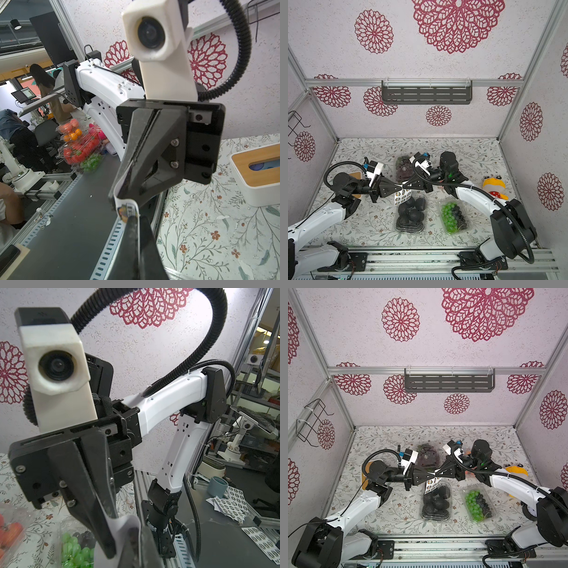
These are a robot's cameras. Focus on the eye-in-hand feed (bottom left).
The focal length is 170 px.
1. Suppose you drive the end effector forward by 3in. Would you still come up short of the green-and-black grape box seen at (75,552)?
Yep
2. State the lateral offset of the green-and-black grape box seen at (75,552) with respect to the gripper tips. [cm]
13.6cm to the left
